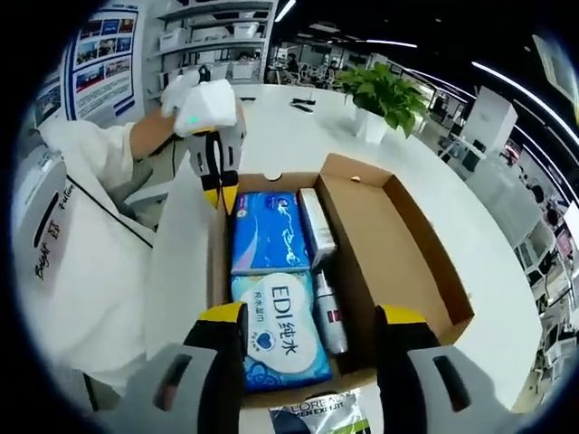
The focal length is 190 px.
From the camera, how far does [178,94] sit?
130mm

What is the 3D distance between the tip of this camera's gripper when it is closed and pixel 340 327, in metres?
0.11

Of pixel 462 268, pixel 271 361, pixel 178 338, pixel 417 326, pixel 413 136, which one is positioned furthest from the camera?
pixel 413 136

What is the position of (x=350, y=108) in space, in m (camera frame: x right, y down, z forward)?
(0.296, -0.745, 1.076)

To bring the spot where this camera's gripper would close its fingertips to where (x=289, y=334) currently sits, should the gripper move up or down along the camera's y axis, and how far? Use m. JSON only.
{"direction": "down", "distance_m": 0.056}

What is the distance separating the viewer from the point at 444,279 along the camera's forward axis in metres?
0.23

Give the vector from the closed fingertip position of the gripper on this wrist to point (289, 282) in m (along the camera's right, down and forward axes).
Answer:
(-0.030, 0.013, 0.074)

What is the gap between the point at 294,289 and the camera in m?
0.20

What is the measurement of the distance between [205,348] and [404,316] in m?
0.10

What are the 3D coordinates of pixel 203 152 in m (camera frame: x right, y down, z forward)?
(-0.138, -0.092, 0.217)

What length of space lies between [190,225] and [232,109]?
221 millimetres

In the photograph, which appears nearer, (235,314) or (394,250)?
(235,314)

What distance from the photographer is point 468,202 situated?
1.895 ft

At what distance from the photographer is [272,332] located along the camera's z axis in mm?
161

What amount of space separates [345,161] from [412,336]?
284 mm

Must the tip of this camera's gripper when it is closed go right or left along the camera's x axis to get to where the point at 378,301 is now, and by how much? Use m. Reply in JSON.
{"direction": "right", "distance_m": 0.064}

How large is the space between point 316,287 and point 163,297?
0.753ft

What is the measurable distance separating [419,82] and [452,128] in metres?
1.55

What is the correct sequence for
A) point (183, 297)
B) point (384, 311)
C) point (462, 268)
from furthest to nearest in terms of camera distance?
point (462, 268), point (183, 297), point (384, 311)

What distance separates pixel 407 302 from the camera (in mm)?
191

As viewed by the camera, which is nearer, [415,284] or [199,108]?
[199,108]

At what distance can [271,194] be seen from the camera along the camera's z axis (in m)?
0.29

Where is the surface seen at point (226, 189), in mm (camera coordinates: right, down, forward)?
(-110, -44, 247)

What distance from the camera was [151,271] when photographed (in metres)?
0.22

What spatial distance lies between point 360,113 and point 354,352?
0.73m

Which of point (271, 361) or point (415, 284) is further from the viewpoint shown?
point (415, 284)

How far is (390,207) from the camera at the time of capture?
32.6 centimetres
